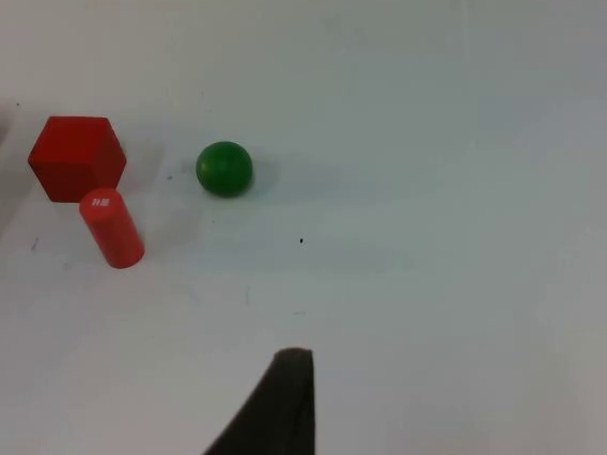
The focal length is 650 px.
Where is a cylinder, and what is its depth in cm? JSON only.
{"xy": [111, 226], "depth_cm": 44.3}
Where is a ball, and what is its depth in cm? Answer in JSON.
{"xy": [224, 168], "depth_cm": 49.7}
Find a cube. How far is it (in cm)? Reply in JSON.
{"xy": [77, 155], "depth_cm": 48.8}
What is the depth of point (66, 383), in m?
0.423
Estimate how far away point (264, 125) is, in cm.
57.5
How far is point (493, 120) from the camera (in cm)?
56.8
